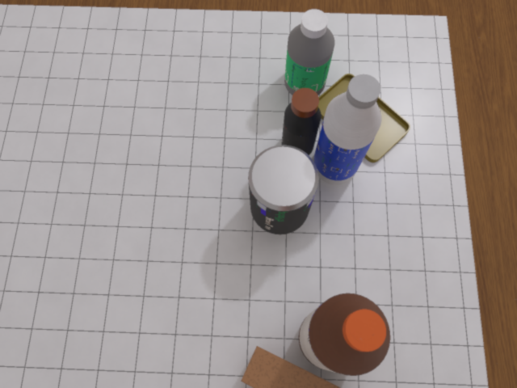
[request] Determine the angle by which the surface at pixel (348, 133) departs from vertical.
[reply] 24 deg
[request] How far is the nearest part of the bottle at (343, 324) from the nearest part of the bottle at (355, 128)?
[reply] 15 cm
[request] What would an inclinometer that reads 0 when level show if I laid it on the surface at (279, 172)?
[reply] 0 deg
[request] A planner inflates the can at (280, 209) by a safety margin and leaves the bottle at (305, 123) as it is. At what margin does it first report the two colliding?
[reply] 3 cm
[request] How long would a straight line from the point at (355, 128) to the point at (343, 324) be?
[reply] 20 cm
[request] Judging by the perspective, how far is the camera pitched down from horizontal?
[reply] 71 deg
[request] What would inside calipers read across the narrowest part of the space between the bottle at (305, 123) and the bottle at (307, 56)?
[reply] 5 cm
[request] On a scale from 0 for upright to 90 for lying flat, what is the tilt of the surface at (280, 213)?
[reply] 1 deg
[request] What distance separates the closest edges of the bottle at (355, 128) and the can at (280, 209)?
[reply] 3 cm
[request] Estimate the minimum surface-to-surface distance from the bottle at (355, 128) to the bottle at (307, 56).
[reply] 7 cm
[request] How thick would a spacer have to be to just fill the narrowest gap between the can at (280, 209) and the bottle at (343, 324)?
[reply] 10 cm
